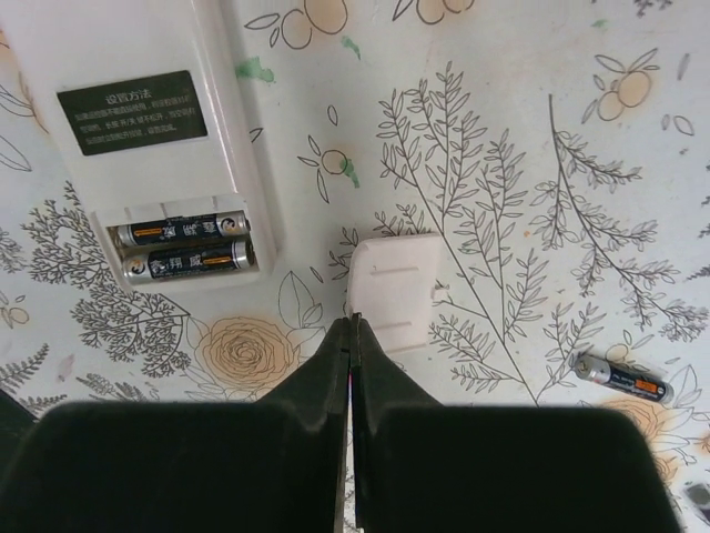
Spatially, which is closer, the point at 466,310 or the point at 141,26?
the point at 141,26

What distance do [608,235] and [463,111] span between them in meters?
0.071

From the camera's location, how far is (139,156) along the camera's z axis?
0.122m

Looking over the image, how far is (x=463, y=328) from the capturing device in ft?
0.569

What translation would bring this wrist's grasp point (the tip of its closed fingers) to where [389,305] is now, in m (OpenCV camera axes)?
(0.014, -0.006, 0.012)

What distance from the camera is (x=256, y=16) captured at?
0.121 m

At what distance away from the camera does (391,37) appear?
4.86 inches

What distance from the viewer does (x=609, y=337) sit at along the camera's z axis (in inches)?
6.91

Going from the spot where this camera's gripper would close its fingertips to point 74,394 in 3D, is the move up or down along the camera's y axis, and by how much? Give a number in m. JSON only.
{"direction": "down", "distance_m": 0.036}

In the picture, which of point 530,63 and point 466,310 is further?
point 466,310

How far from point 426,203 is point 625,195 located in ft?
0.221

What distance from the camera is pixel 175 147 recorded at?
120 mm

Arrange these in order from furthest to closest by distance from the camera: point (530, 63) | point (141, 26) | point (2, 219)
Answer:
1. point (2, 219)
2. point (530, 63)
3. point (141, 26)

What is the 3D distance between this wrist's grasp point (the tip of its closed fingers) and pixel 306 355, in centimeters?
3.9

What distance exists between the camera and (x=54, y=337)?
0.575ft

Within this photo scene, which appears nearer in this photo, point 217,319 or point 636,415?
point 217,319

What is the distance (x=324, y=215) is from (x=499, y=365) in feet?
0.322

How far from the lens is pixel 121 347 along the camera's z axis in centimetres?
17.8

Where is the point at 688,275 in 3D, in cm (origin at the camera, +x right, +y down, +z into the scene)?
(12.5, 0.2, 16.2)

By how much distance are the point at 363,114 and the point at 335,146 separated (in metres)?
0.013

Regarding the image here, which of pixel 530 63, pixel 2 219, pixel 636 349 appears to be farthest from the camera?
pixel 636 349

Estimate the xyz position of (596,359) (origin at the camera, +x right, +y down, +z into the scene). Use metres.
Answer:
(0.098, 0.036, 0.177)

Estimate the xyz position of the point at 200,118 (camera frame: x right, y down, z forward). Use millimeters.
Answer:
(-42, -41, 117)

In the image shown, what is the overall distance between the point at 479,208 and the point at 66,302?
15.9 centimetres

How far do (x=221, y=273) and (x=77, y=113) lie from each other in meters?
0.060

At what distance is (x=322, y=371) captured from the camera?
96 mm

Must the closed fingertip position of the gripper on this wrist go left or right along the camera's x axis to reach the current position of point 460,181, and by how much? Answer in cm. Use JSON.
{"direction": "right", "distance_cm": 3.6}
